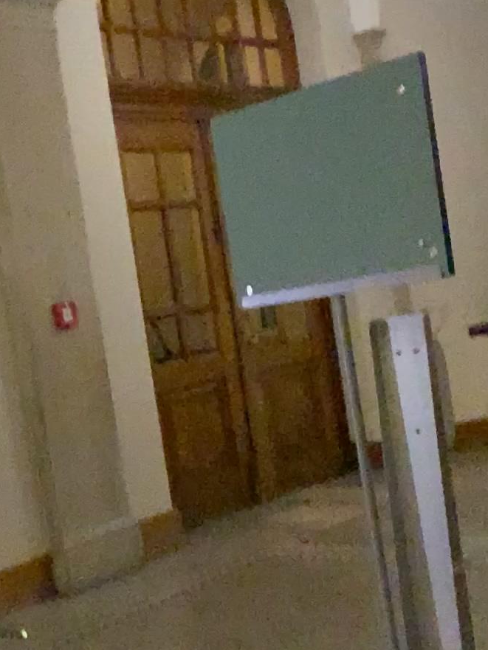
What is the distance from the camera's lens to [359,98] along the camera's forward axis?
2224 millimetres

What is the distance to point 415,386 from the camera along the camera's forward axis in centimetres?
249

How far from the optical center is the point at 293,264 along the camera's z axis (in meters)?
2.34

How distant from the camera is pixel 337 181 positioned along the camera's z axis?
227 centimetres

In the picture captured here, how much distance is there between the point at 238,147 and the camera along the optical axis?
2.41 metres

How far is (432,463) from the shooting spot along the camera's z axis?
2565mm
